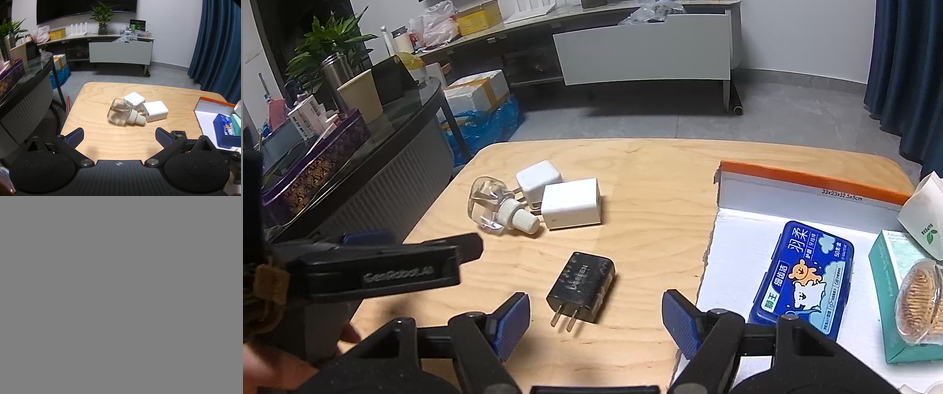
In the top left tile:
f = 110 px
The photo places the larger white charger near (155, 111) at a depth of 22.6 cm.
The range from the camera to the wooden table near (105, 93) is 30.7 cm.
Measured from the camera, the white cap near (133, 117) is 21.1 cm away.
Of the TV stand near (120, 51) and the small white charger near (134, 100), the one in front from the camera's view is the small white charger.
Depth comparison of the spot at (195, 33) and the spot at (183, 101): the farther is the spot at (195, 33).
The segment joining the spot at (66, 114) and the white cap near (133, 117) has a length of 64.4 cm.
